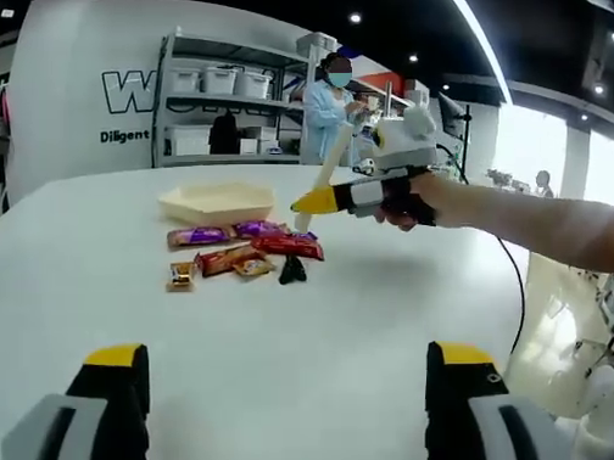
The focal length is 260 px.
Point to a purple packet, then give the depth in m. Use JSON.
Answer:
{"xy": [195, 235], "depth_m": 0.304}

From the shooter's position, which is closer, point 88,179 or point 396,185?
point 396,185

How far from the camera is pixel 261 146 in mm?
2773

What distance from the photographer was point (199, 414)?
0.11 metres

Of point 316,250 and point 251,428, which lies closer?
point 251,428

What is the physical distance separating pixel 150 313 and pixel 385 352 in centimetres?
19.5

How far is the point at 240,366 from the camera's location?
149 millimetres

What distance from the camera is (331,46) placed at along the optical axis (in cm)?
260.2

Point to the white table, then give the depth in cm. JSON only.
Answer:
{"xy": [256, 343], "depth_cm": 17.4}

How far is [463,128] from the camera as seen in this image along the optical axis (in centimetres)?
189.3

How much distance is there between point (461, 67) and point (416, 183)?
538.8 cm

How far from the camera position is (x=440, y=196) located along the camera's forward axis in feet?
0.90

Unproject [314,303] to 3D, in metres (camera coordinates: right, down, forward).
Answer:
(0.008, 0.068, 0.232)

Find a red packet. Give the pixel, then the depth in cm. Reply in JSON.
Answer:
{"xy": [286, 246], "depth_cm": 31.9}

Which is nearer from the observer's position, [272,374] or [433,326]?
[272,374]

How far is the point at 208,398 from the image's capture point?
0.394 ft

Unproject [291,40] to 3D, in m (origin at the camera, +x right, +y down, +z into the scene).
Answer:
(-0.151, -2.650, 2.879)

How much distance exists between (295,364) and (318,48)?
3275mm

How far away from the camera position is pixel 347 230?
439mm

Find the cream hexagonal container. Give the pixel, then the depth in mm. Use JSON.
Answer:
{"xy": [213, 200], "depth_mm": 498}

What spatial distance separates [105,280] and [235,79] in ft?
8.27

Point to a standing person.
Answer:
(327,112)
